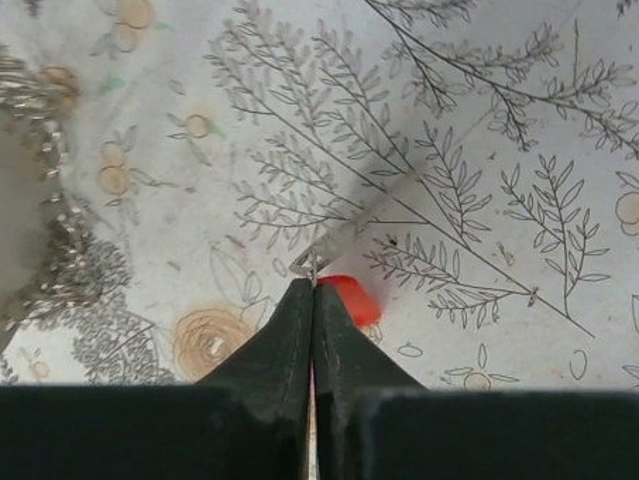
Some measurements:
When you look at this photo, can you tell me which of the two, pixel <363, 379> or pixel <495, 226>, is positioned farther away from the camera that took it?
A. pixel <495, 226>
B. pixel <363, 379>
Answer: A. pixel <495, 226>
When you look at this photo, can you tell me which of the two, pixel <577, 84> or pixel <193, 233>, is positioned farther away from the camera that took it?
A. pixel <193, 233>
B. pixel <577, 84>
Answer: A. pixel <193, 233>
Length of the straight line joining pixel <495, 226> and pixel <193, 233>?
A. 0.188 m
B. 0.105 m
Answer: B. 0.105 m
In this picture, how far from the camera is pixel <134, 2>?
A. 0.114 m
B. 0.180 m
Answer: B. 0.180 m
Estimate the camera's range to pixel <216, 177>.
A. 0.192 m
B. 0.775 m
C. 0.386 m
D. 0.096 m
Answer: A. 0.192 m
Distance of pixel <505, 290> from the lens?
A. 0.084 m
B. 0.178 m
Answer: B. 0.178 m
